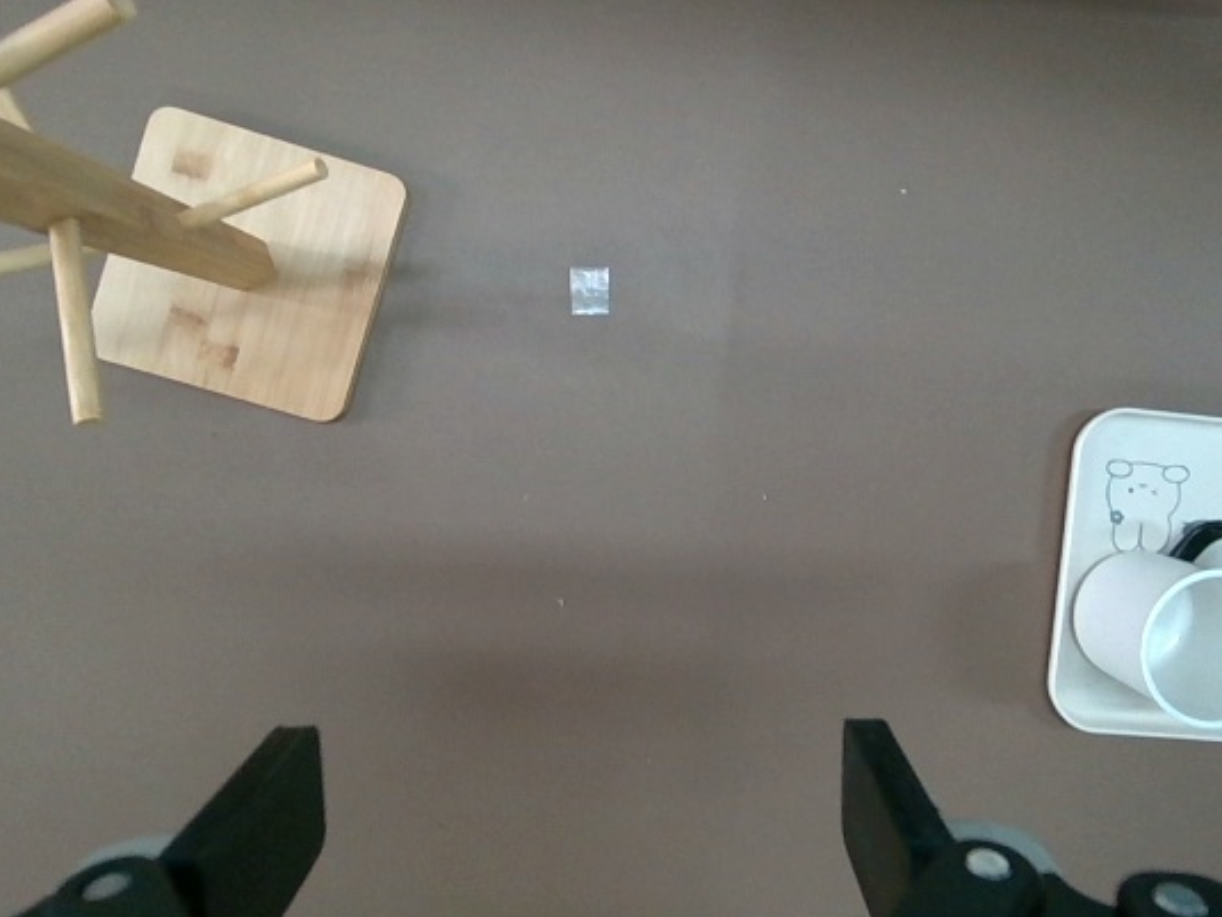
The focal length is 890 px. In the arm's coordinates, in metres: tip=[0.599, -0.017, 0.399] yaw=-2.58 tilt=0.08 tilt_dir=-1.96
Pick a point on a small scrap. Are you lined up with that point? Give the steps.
Small scrap: at (589, 290)
Spot straight below the gripper: (586, 482)
Offset right in the image ≈ 0.005 m
Offset up in the image ≈ 0.122 m
Image right, in the arm's axes = (cos(yaw), sin(yaw)) = (cos(-2.58), sin(-2.58)) = (-0.846, -0.533)
Image up, in the arm's axes = (-sin(yaw), cos(yaw)) = (0.533, -0.846)
Move = offset right × image right + offset up × image up = 0.005 × (-0.846, -0.533) + 0.122 × (0.533, -0.846) = (0.061, -0.106) m
New position = tip + move = (0.599, -0.017) + (0.061, -0.106) = (0.660, -0.123) m
Distance to move = √(0.061² + (-0.106)²) = 0.122 m
Lined up (within 0.02 m)? 0.122 ≥ 0.02, so no
